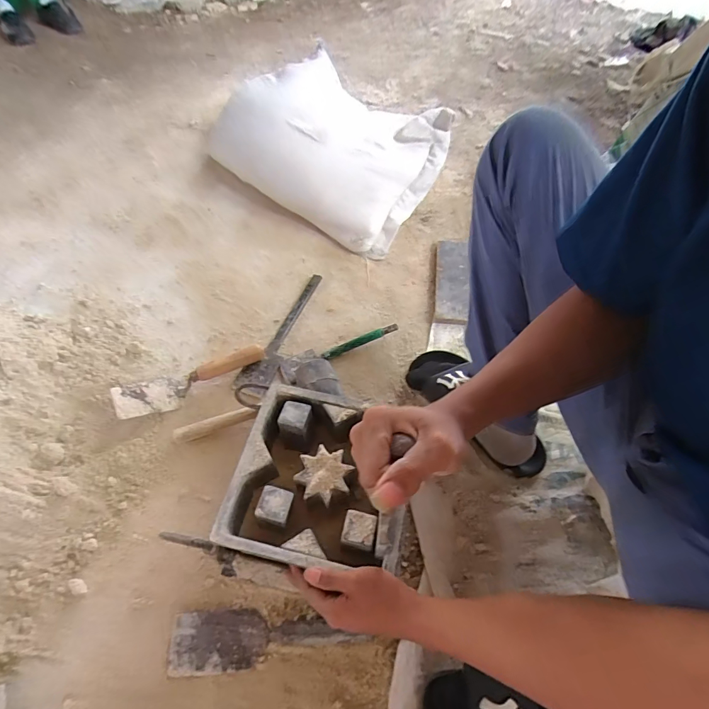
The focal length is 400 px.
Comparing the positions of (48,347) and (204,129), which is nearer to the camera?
(48,347)

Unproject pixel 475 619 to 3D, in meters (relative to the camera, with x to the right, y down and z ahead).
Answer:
(0.107, 0.235, 0.356)

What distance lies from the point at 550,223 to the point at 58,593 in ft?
2.753

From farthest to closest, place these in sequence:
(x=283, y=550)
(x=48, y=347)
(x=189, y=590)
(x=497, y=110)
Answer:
(x=497, y=110), (x=48, y=347), (x=189, y=590), (x=283, y=550)

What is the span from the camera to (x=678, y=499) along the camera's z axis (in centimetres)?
36.9

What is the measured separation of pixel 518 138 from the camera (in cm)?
49.2

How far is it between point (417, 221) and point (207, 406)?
2.299 feet

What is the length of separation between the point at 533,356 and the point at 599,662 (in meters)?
0.230

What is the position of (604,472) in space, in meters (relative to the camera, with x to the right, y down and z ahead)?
(0.301, 0.142, 0.482)

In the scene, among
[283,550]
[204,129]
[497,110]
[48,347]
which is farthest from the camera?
[497,110]

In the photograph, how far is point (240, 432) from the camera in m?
0.704

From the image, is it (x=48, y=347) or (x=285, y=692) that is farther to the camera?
(x=48, y=347)

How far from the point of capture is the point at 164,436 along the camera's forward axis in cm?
69.5

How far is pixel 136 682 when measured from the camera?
516mm

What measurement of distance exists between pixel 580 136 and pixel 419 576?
616 millimetres

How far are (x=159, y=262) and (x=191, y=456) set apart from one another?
49.6cm

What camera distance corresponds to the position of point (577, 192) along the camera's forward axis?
0.488 m

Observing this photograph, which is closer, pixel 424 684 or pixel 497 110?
pixel 424 684

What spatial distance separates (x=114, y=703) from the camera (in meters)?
0.506

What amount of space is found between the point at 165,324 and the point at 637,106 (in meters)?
1.839

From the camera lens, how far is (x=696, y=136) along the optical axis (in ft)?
0.826

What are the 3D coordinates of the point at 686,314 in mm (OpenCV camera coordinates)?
(234, -28, 281)

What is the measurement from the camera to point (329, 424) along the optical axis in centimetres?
63.7
